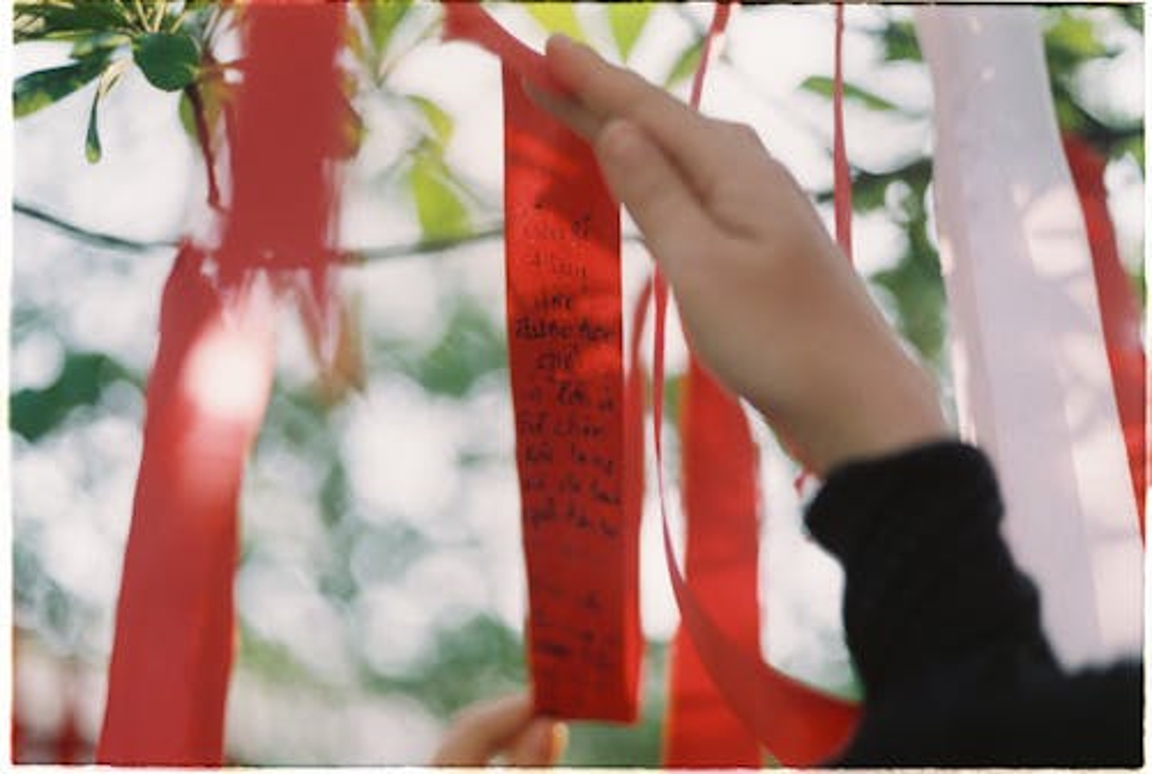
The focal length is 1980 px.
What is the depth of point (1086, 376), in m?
0.862
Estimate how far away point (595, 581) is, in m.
0.773
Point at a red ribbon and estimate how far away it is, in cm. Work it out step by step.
Position in the image: (570, 415)
Endpoints: (510, 70), (593, 715)
Apparent span = √((593 - 510)² + (715 - 70)²) = 650 px
True span ≈ 26.0 cm
Distance from the camera = focal length × true span / apparent span = 1980 × 26.0 / 650 = 79.2 cm
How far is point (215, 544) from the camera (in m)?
0.850
